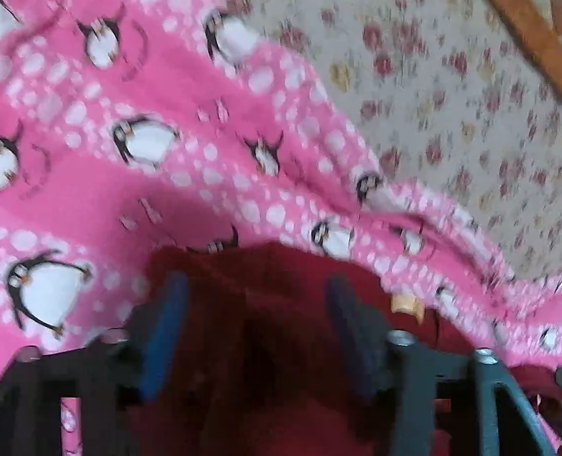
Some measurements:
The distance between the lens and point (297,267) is 21 cm.
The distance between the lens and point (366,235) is 30 cm.
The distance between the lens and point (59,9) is 16 cm.
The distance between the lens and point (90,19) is 18 cm.
